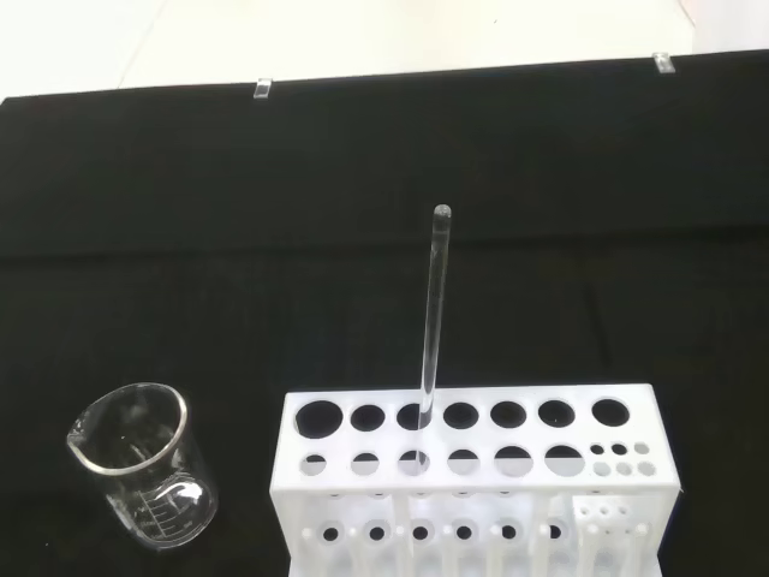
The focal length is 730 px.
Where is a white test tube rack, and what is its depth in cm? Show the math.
Location: (475, 482)
Edges: (270, 480), (679, 480)
Apparent size = 679 - 270 = 409 px
Real size ≈ 22.7 cm
Depth = focal length × real size / apparent size = 730 × 22.7 / 409 = 40.5 cm
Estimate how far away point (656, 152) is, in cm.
78.1
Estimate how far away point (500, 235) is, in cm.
70.2
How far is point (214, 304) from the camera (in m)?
0.661
